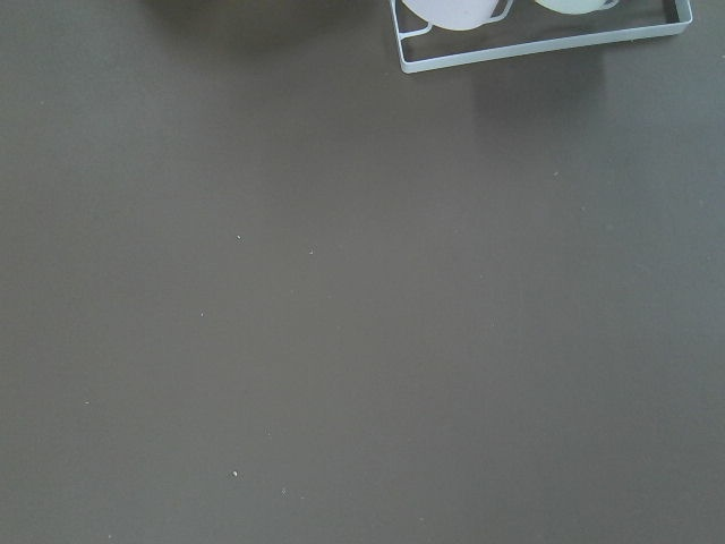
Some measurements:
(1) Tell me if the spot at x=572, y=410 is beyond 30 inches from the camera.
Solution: no
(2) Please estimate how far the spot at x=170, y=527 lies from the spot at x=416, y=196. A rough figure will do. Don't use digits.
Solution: twelve inches
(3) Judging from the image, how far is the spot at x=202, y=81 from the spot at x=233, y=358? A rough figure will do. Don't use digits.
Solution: nine inches
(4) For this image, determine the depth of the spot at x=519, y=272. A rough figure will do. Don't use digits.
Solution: sixteen inches
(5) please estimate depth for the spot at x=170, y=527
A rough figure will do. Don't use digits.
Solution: fifteen inches
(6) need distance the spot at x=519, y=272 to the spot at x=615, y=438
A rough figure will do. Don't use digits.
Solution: five inches
